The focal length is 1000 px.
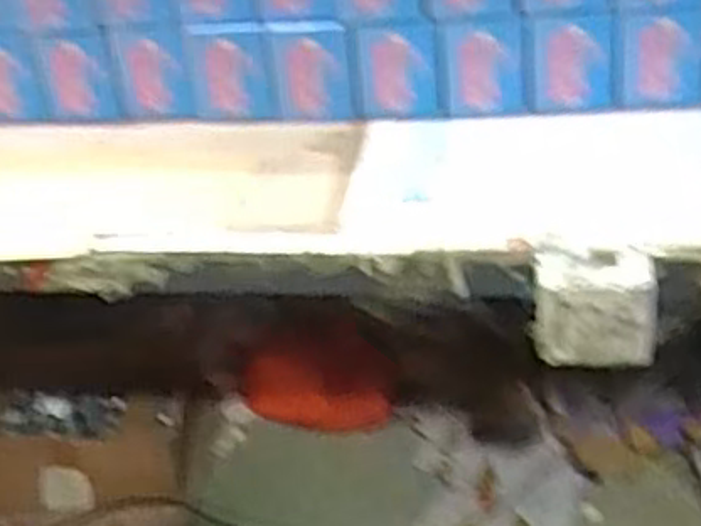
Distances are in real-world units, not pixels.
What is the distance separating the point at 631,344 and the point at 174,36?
59.4 cm

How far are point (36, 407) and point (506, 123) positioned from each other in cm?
107.8

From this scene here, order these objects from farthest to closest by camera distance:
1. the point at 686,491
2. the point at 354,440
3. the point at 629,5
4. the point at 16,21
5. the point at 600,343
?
the point at 354,440 → the point at 686,491 → the point at 16,21 → the point at 629,5 → the point at 600,343

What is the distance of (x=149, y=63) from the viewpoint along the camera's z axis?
112.7cm

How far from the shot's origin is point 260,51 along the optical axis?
1100 millimetres

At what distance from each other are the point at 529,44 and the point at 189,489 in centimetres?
92.6

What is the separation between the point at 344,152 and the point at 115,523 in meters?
0.844

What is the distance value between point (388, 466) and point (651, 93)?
821 mm

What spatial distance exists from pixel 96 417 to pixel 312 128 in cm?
87.7

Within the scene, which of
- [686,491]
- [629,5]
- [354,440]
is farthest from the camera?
[354,440]

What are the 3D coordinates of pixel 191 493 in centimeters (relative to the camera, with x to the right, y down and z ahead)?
(-25.5, 36.9, 160.6)

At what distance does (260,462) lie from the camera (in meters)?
1.645

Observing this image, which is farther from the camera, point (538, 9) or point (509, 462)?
point (509, 462)

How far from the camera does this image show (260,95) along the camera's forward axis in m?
1.127

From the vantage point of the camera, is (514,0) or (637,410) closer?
(514,0)

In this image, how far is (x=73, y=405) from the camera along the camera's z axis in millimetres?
1758

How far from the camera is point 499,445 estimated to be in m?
1.641

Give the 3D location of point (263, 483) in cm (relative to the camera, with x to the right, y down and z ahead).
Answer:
(-14.0, 35.5, 161.9)

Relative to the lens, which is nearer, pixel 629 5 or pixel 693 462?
pixel 629 5

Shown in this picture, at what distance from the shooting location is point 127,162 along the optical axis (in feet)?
3.595

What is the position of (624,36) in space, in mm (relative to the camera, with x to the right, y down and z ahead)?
(280, -232, 1029)

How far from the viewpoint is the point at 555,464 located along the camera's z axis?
1583 millimetres

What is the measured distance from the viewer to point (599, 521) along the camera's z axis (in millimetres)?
1512
